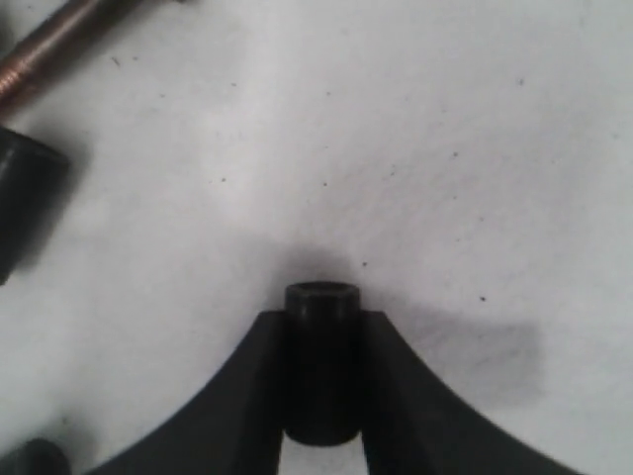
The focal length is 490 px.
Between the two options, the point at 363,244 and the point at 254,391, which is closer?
the point at 254,391

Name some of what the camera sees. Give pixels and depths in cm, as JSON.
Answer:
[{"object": "black sleeve", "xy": [319, 362], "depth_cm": 10.2}]

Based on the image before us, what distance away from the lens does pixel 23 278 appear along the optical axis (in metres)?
0.12

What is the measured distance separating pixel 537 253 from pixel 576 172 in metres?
0.02

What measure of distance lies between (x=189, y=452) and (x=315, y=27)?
0.09 m

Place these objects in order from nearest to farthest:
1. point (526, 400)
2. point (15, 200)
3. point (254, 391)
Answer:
point (254, 391), point (15, 200), point (526, 400)

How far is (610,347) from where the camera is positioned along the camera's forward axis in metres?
0.12

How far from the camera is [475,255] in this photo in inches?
4.72

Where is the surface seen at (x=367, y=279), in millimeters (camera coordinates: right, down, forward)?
(12, 15, 119)

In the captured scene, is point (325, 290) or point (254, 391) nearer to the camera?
point (254, 391)

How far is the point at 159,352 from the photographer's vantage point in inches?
4.65

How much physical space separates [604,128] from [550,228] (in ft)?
0.09

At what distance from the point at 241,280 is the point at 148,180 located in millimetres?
32

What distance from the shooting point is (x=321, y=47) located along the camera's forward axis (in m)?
0.12

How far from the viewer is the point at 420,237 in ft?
0.39

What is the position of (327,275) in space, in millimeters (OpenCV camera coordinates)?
(3, 14, 119)

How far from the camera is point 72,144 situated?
114mm

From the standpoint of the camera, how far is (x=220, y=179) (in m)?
0.12
